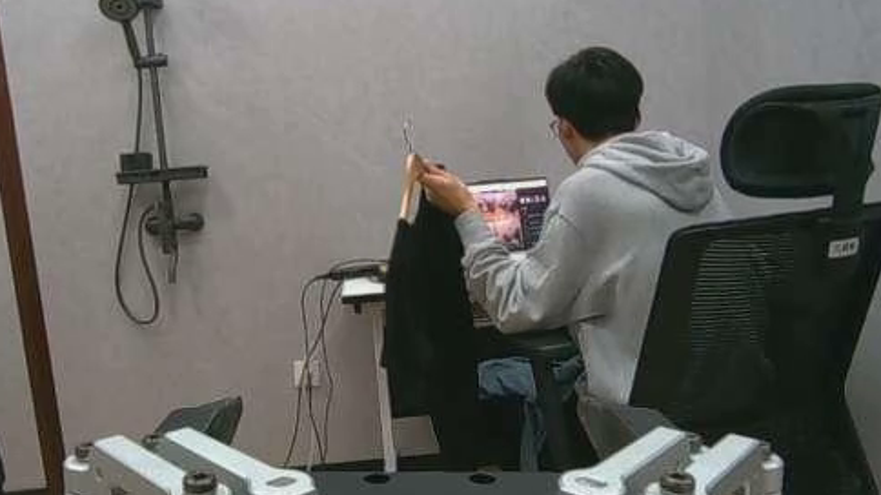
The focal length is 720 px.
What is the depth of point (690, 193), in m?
1.359
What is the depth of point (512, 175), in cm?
241.8
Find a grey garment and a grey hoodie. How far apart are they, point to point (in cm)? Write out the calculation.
Grey garment: pixel (505, 377), depth ~ 168.3 cm
Grey hoodie: pixel (643, 186), depth ~ 134.8 cm
Difference in the image plane ~ 46.8 cm
Depth difference = 168.3 - 134.8 = 33.5 cm
Total distance = sqrt(difference in the image plane**2 + depth difference**2) = sqrt(46.8**2 + 33.5**2) = 57.6 cm
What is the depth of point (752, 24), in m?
2.100
